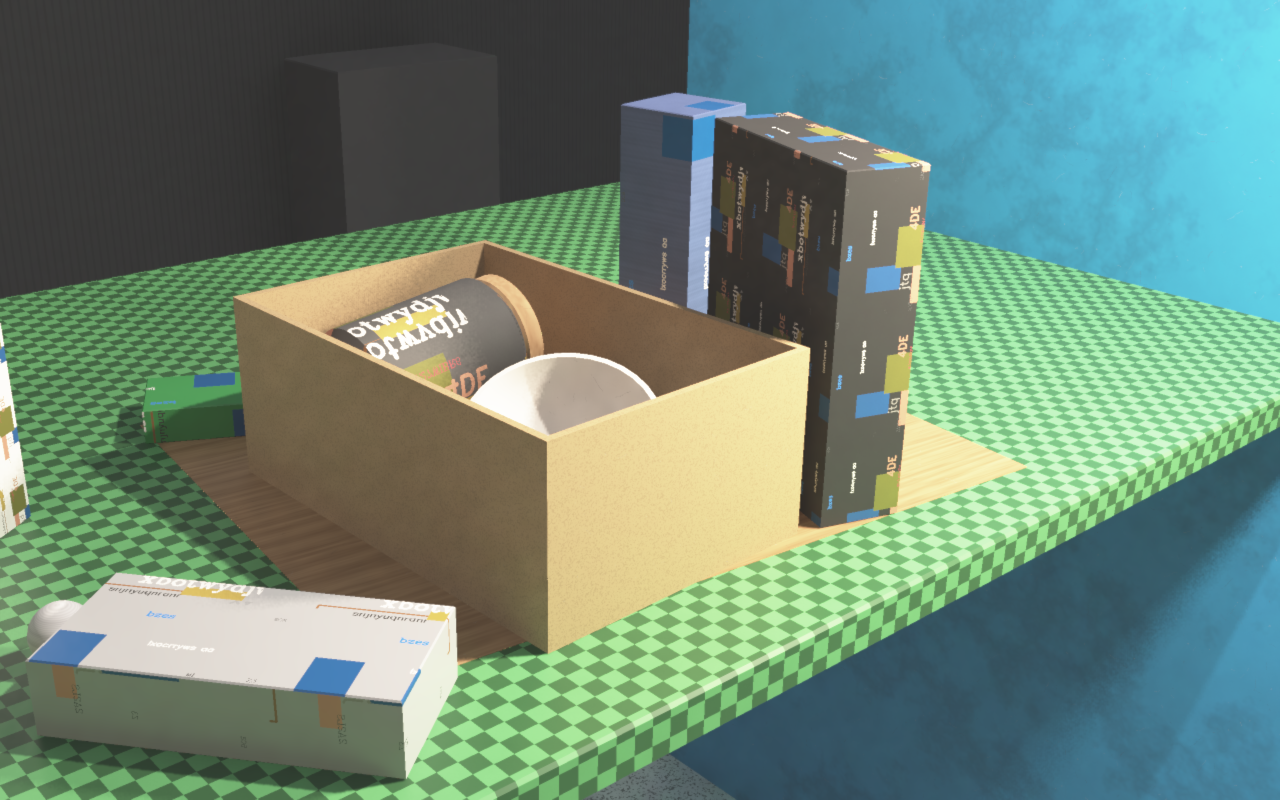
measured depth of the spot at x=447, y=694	697 millimetres
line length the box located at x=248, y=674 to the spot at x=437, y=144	3334 millimetres
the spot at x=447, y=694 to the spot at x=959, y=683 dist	1073 millimetres
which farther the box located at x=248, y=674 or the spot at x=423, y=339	The spot at x=423, y=339
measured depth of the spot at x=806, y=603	789 millimetres
